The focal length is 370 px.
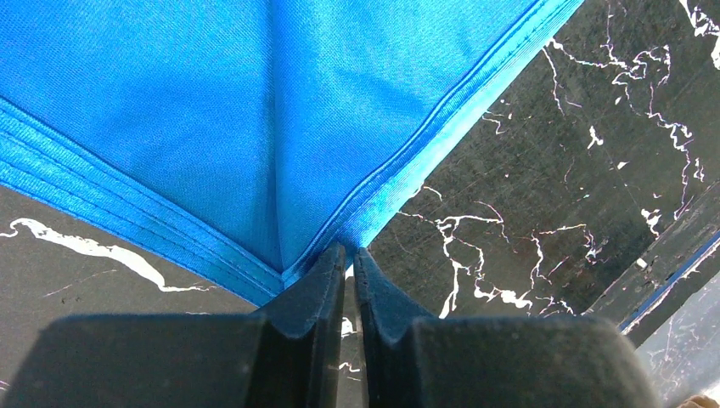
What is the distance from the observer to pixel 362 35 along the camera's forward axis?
114 millimetres

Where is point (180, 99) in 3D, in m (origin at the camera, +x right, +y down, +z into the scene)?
(-0.051, -0.032, 0.107)

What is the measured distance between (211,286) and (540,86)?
0.527ft

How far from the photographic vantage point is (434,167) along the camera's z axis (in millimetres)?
157

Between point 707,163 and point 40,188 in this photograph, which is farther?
point 707,163

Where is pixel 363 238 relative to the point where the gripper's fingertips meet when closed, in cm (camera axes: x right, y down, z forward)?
(0.7, -0.5, 0.1)

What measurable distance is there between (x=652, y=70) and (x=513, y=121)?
0.083 metres

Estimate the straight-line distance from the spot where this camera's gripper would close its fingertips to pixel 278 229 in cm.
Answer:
3.0

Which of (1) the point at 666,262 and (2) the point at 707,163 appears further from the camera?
(1) the point at 666,262

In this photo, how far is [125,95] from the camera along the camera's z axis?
102mm

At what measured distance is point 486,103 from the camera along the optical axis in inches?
5.57

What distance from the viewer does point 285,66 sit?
0.368 ft

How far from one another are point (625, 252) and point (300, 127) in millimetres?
250

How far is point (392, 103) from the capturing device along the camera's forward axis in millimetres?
127

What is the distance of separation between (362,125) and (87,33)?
0.264ft

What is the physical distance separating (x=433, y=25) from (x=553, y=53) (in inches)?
2.57

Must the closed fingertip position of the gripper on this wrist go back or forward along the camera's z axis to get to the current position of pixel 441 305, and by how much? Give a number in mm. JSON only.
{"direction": "forward", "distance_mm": 54}

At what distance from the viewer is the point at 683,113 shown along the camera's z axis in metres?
0.202

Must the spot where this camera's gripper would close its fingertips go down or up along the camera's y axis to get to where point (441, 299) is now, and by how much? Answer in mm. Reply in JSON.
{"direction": "down", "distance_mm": 33}

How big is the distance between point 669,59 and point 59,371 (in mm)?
249

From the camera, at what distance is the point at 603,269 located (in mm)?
250

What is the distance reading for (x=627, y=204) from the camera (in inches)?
8.82

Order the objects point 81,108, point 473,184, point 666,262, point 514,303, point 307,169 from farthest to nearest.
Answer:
point 666,262 > point 514,303 > point 473,184 > point 307,169 > point 81,108

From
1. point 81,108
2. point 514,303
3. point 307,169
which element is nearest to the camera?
point 81,108

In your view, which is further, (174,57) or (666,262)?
(666,262)

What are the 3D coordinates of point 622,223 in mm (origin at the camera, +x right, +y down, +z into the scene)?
(172, 10, 232)

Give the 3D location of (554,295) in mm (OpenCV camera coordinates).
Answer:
(134, 59, 243)
